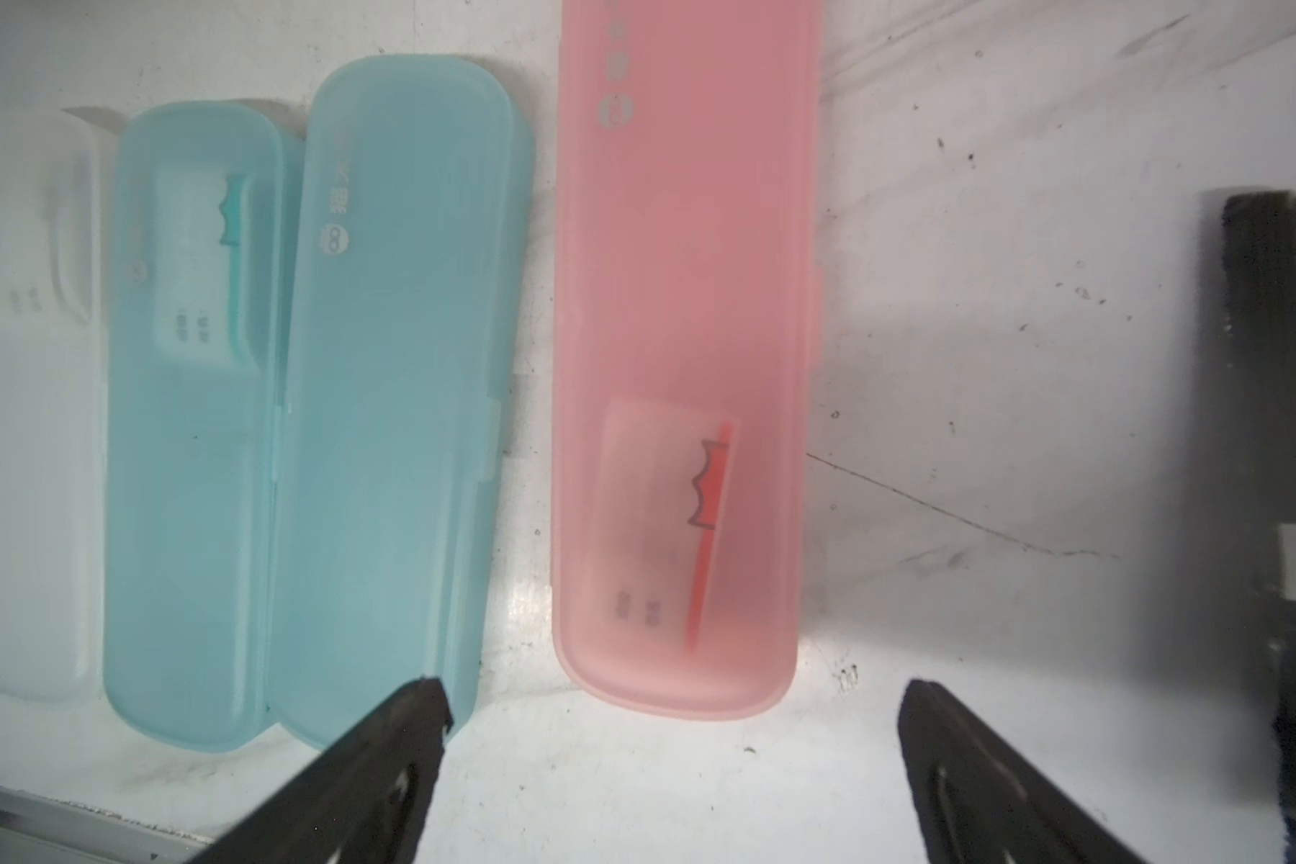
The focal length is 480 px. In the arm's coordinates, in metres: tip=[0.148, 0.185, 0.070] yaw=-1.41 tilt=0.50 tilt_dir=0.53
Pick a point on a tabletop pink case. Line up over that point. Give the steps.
Tabletop pink case: pixel (688, 328)
Where the gripper would land: (708, 624)
Gap right in the picture ≈ -0.006 m
Gap up in the picture ≈ 0.079 m
Picture right, in the arm's axes = (cos(yaw), sin(yaw)) = (cos(-1.41), sin(-1.41)) = (0.160, -0.987)
Picture up, in the arm's axes = (-sin(yaw), cos(yaw)) = (0.987, 0.160)
Move = gap right · picture right + gap up · picture up = -0.006 · (0.160, -0.987) + 0.079 · (0.987, 0.160) = (0.077, 0.019) m
New position = tip + move = (0.148, 0.185) + (0.077, 0.019) = (0.225, 0.204) m
Length of the move = √(0.077² + 0.019²) = 0.079 m
Already lined up (within 0.02 m)? 0.079 ≥ 0.02, so no
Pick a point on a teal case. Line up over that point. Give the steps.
Teal case: pixel (420, 139)
Where the gripper would land: (708, 624)
Gap right in the picture ≈ -0.094 m
Gap up in the picture ≈ 0.138 m
Picture right, in the arm's axes = (cos(yaw), sin(yaw)) = (cos(-1.41), sin(-1.41)) = (0.160, -0.987)
Picture up, in the arm's axes = (-sin(yaw), cos(yaw)) = (0.987, 0.160)
Move = gap right · picture right + gap up · picture up = -0.094 · (0.160, -0.987) + 0.138 · (0.987, 0.160) = (0.121, 0.115) m
New position = tip + move = (0.148, 0.185) + (0.121, 0.115) = (0.269, 0.300) m
Length of the move = √(0.121² + 0.115²) = 0.167 m
Already lined up (within 0.02 m)? 0.167 ≥ 0.02, so no
